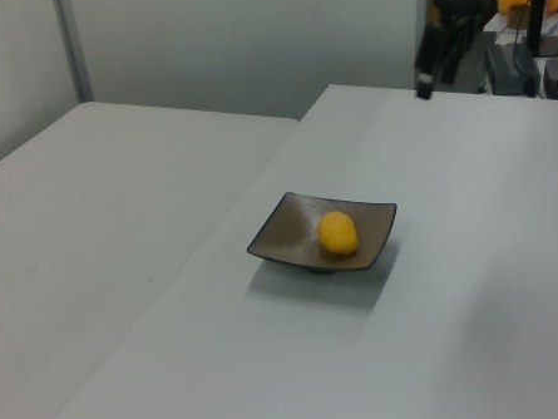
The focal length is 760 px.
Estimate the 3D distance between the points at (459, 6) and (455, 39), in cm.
4.4
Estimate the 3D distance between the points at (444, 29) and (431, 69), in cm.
5.1
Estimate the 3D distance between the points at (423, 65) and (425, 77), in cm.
2.7
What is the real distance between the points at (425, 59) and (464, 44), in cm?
7.9
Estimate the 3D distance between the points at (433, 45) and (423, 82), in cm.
5.6
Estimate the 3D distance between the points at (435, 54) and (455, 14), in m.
0.058
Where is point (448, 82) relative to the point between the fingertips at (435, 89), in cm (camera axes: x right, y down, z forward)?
2.4, -1.9, 3.0
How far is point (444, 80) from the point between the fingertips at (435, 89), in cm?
4.3
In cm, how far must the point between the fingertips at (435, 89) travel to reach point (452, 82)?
4.4
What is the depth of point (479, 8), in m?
0.993
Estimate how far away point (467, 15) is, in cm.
99.3
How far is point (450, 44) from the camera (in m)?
1.018
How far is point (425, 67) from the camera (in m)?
1.005
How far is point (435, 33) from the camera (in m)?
0.984
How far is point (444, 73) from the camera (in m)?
1.117
